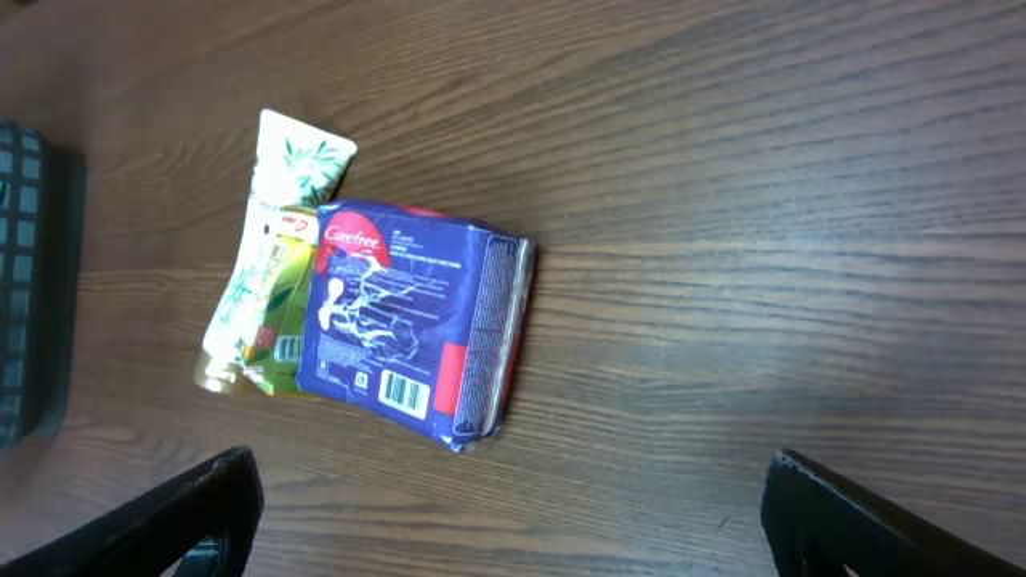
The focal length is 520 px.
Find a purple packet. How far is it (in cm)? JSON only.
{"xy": [422, 273], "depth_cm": 28.3}
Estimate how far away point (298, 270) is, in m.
0.34
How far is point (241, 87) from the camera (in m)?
0.47
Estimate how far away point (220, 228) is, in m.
0.47
